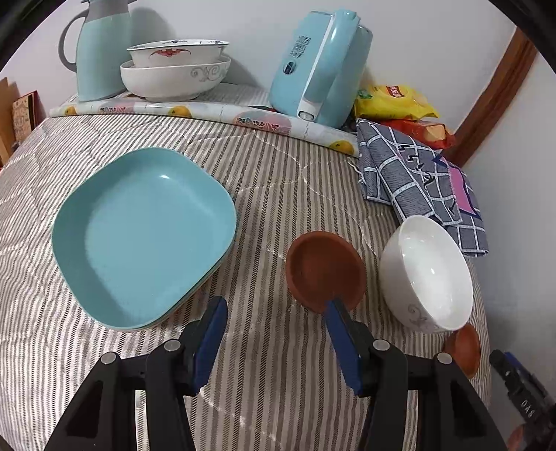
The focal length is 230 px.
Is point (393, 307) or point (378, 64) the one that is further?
point (378, 64)

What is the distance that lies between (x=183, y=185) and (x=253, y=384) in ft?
0.57

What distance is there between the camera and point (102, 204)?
16.2 cm

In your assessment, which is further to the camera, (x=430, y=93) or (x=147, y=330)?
(x=430, y=93)

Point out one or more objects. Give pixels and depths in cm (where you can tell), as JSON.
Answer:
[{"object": "teal plate", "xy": [144, 234], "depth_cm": 16.6}, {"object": "white bowl", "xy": [427, 275], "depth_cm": 21.0}, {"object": "small brown dish", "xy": [324, 269], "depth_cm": 19.0}, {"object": "teal jug", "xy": [101, 47]}]

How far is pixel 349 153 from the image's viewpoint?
326 millimetres

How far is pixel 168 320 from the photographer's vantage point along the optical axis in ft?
0.48

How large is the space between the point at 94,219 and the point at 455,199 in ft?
1.58

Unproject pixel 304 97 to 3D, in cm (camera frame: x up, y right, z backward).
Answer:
(18.9, 3.9, -29.3)

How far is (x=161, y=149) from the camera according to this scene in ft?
0.59

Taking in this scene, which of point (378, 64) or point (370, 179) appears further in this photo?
point (378, 64)

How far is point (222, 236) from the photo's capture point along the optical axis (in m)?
0.17

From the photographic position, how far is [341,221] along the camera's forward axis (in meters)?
0.25

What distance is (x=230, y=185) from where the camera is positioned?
0.24m

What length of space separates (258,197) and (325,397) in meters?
0.20

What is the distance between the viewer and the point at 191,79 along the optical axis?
261 millimetres

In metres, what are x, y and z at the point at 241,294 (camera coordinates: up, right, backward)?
(-0.055, -0.029, -0.175)

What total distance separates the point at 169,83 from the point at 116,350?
328 millimetres
